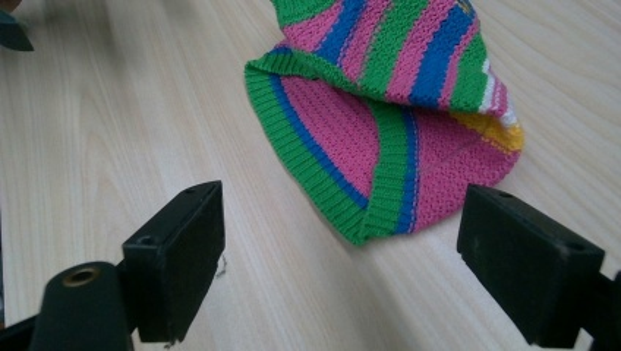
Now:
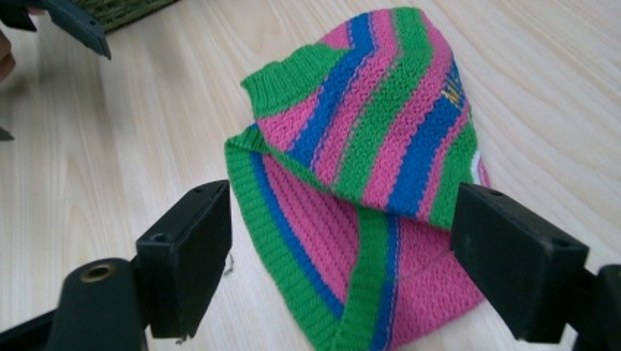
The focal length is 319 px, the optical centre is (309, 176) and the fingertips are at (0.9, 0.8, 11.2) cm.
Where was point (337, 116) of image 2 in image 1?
[360, 21]
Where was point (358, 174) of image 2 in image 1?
[380, 73]
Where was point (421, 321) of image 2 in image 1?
[442, 202]
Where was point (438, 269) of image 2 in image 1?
[456, 161]
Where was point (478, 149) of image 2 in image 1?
[487, 57]
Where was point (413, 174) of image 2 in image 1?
[432, 72]
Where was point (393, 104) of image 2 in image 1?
[411, 11]
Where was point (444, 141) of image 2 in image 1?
[457, 48]
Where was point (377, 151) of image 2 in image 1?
[397, 55]
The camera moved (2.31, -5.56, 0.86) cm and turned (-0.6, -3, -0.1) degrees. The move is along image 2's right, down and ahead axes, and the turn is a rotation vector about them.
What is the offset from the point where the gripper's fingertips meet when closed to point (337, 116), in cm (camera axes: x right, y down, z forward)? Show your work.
In image 1: (360, 21)
Lens distortion: small
Without the rotation = (360, 21) rotated by (0.6, 3, 0.1) degrees = (378, 15)
Shift in y = 15 − 116 = -101 px
Pixels from centre = 15 − 176 = -161 px
Depth = (focal length × move down − pixels from centre × move ahead) / shift = (319 × (-5.56) − (-161) × 0.86) / (-101) = (-1773.64 − (-138.46)) / (-101) = -1635.18 / (-101) = 16.2 cm
Right of the camera = (x − centre x) × depth / focal length = (337 − 309) × 16.2 / 319 = 1.4 cm
Down from the camera = (y − centre y) × depth / focal length = (116 − 176) × 16.2 / 319 = -3.0 cm
From the fingertips = (right, down, depth) − fingertips = (1.4, -3.0, 16.2) − (0.9, 0.8, 11.2) = (0.5, -3.8, 5.0) cm
Between the fingers? no
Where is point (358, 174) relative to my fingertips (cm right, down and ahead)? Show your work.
In image 1: (380, 73)
Lens distortion: small
Without the rotation = (380, 73) rotated by (0.6, 3, 0.1) degrees = (398, 68)
Shift in y = 68 − 174 = -106 px
Pixels from centre = 68 − 176 = -108 px
Depth = (focal length × move down − pixels from centre × move ahead) / shift = (319 × (-5.56) − (-108) × 0.86) / (-106) = (-1773.64 − (-92.88)) / (-106) = -1680.76 / (-106) = 15.9 cm
Right of the camera = (x − centre x) × depth / focal length = (358 − 309) × 15.9 / 319 = 2.4 cm
Down from the camera = (y − centre y) × depth / focal length = (174 − 176) × 15.9 / 319 = -0.1 cm
From the fingertips = (right, down, depth) − fingertips = (2.4, -0.1, 15.9) − (0.9, 0.8, 11.2) = (1.5, -0.9, 4.7) cm
Between the fingers? no
